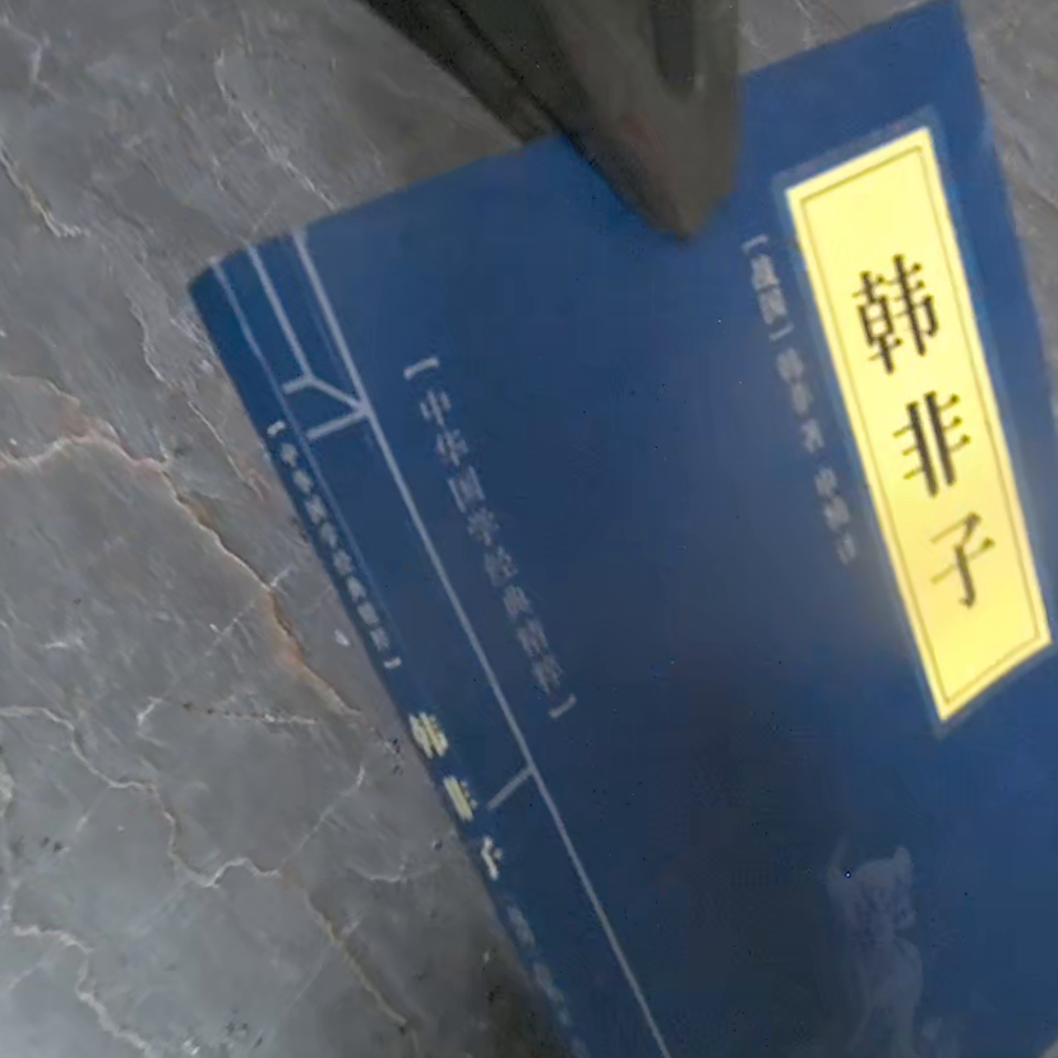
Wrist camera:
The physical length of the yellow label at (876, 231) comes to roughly 9 cm.
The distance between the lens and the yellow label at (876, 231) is 14 cm.
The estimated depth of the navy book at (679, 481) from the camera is 13 cm.
